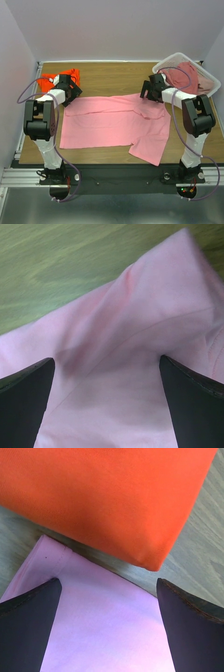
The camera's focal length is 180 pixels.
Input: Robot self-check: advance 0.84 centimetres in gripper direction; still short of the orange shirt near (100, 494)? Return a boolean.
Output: True
